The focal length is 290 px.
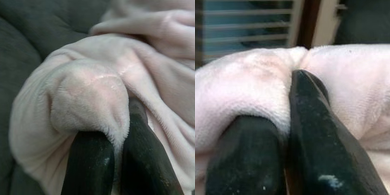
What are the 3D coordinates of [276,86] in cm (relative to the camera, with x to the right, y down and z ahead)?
(-0.4, -0.3, 7.2)

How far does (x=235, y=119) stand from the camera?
2.53 inches

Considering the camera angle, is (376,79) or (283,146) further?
(376,79)

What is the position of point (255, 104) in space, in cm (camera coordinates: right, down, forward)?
(-0.8, 0.2, 6.4)

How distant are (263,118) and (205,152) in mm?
18

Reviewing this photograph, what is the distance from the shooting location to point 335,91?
91 millimetres

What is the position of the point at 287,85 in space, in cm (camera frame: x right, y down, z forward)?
(-0.2, -0.3, 7.6)

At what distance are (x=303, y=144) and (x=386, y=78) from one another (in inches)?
1.60

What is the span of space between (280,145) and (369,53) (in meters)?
0.049

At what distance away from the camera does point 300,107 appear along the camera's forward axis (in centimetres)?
6.9

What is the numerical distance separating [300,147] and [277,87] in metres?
0.017

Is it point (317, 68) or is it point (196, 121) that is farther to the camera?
point (317, 68)

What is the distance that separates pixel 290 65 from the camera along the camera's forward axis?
0.089 m

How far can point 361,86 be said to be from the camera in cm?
9.0

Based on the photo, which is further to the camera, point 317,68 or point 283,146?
point 317,68

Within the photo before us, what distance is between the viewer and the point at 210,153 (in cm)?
6.9

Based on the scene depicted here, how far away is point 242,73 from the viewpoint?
2.82 inches

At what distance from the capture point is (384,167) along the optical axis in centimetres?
10.6

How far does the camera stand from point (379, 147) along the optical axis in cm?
10.7
